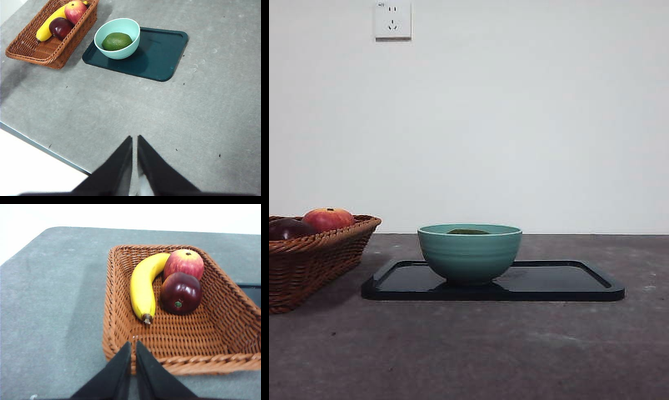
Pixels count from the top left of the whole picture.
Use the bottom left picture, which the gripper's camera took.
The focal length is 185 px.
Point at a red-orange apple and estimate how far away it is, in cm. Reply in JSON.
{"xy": [184, 263], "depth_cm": 31.0}
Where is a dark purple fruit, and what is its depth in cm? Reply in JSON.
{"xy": [181, 292], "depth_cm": 27.0}
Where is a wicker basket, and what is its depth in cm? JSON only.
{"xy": [122, 322], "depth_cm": 24.3}
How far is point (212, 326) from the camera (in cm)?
28.2
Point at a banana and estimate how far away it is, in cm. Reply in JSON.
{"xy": [145, 285], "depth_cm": 28.8}
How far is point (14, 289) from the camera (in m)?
0.349
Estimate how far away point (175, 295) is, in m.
0.273
